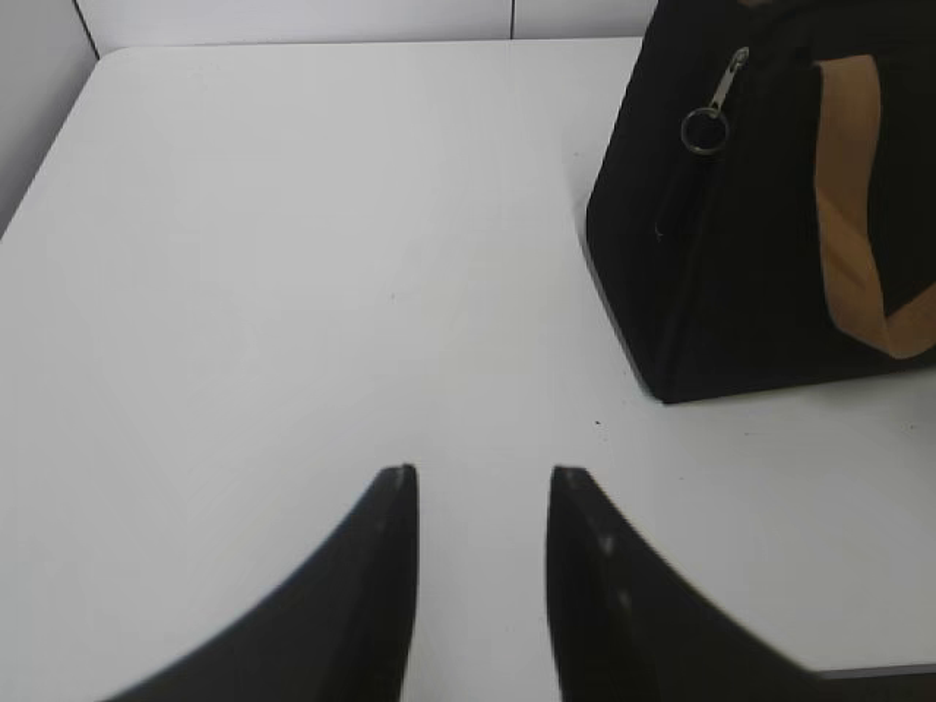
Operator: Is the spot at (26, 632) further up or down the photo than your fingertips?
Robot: Down.
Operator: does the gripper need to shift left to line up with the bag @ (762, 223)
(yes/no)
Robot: No.
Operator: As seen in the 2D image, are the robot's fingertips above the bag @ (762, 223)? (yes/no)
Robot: No.
